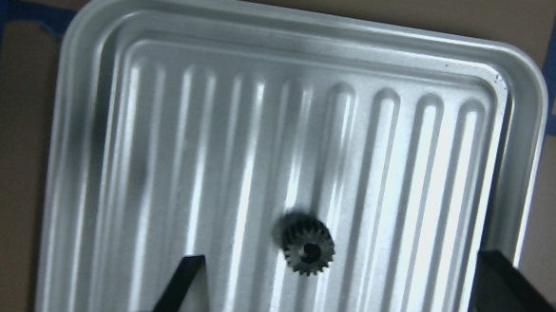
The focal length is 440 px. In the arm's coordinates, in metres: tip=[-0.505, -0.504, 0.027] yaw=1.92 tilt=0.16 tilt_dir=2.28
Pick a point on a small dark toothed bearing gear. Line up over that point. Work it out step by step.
Small dark toothed bearing gear: pixel (306, 243)
Going straight down, the gripper lands at: (325, 238)
Gap right in the picture ≈ -0.008 m
Gap up in the picture ≈ -0.001 m
Picture right, in the arm's axes = (cos(yaw), sin(yaw)) = (cos(1.92), sin(1.92)) = (-0.342, 0.940)
Picture up, in the arm's axes = (-sin(yaw), cos(yaw)) = (-0.940, -0.342)
Move = gap right × picture right + gap up × picture up = -0.008 × (-0.342, 0.940) + (-0.001) × (-0.940, -0.342) = (0.004, -0.007) m
Target = tip + move = (-0.505, -0.504) + (0.004, -0.007) = (-0.501, -0.511) m
Distance to move = √(0.004² + (-0.007)²) = 0.008 m
Lined up before moving (within 0.02 m)? 0.008 < 0.02, so yes
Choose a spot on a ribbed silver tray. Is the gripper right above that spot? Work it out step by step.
Ribbed silver tray: pixel (314, 29)
Going straight down, the gripper lands at: (325, 238)
Gap right in the picture ≈ -0.002 m
Gap up in the picture ≈ 0.088 m
Picture right, in the arm's axes = (cos(yaw), sin(yaw)) = (cos(1.92), sin(1.92)) = (-0.342, 0.940)
Picture up, in the arm's axes = (-sin(yaw), cos(yaw)) = (-0.940, -0.342)
Move = gap right × picture right + gap up × picture up = -0.002 × (-0.342, 0.940) + 0.088 × (-0.940, -0.342) = (-0.082, -0.032) m
Target = tip + move = (-0.505, -0.504) + (-0.082, -0.032) = (-0.587, -0.536) m
Distance to move = √((-0.082)² + (-0.032)²) = 0.088 m
Lined up (within 0.02 m)? 0.088 ≥ 0.02, so no
